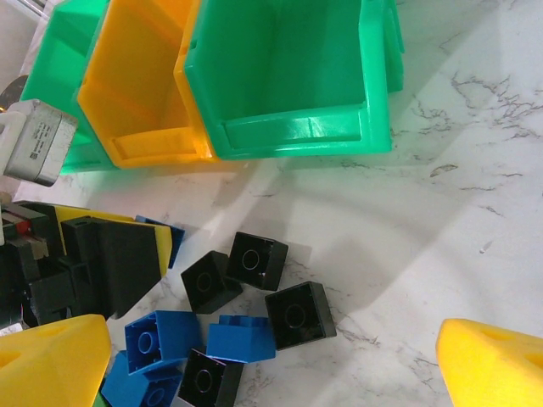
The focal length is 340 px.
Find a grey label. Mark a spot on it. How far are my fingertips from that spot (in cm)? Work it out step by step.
Where the fingertips would meet: at (273, 335), depth ≈ 9.3 cm
Grey label: at (33, 139), depth ≈ 17.8 cm
Forward = object depth - fingertip depth = 17.8 - 9.3 = 8.5 cm
Right of the fingertips ≈ -12.8 cm
Down from the fingertips ≈ -7.2 cm
Total distance = √(forward² + right² + down²) = √(8.5² + (-12.8)² + (-7.2)²) = 17.0 cm
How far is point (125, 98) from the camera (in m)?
0.299
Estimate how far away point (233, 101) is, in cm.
23.6
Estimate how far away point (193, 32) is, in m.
0.215
